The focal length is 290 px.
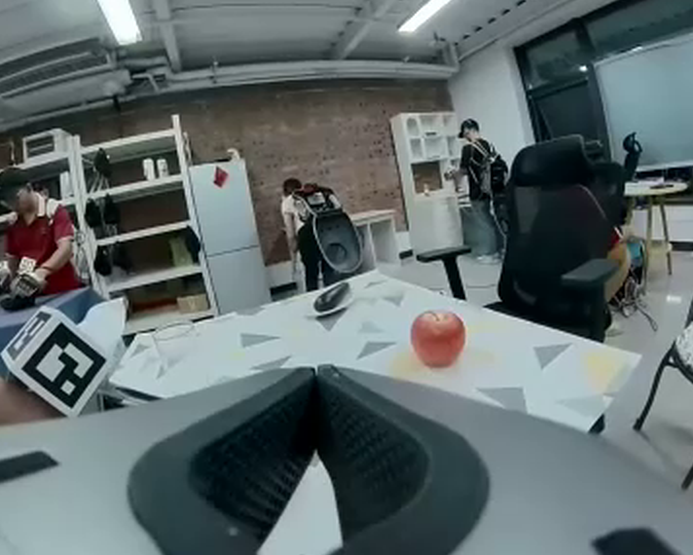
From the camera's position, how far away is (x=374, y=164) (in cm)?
365.3

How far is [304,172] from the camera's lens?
3.322 m

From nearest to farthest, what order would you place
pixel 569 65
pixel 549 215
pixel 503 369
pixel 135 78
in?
pixel 503 369 → pixel 549 215 → pixel 135 78 → pixel 569 65

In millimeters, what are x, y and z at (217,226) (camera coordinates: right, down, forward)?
(-1182, -441, 2501)

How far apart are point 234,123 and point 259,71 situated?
26.48 inches

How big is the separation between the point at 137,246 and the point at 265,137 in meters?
1.885

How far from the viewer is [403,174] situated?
3696 millimetres

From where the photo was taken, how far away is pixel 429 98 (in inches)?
150.74

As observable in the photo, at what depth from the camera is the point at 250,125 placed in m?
2.962

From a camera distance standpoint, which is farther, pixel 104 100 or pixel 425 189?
pixel 425 189

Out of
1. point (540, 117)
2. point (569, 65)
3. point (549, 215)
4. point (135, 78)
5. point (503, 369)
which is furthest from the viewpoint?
point (540, 117)

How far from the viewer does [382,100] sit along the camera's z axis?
354.2 centimetres

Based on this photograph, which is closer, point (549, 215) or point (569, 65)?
point (549, 215)

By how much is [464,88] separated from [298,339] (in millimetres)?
4641

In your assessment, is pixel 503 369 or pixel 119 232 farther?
pixel 119 232

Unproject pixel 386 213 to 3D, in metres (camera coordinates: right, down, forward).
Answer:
(0.456, -0.712, 3.242)

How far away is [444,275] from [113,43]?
3943 mm

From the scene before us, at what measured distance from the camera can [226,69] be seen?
2374 millimetres

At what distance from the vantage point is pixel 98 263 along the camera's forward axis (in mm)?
2104

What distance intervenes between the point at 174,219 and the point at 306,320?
8.872 feet

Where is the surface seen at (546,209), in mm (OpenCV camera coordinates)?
(781, -237, 1023)

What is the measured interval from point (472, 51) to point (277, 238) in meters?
3.721

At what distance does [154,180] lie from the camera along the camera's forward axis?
213.0 centimetres
